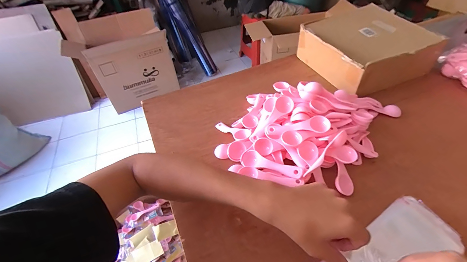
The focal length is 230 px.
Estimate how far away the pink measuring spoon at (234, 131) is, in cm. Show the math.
Edge pixels: (215, 126), (250, 135)
Physical span across the view ≈ 8.0 cm
Span in pixels = √((250 - 215)² + (135 - 126)²) = 36 px
Depth = focal length × physical span / span in pixels = 230 × 8.0 / 36 = 51.1 cm
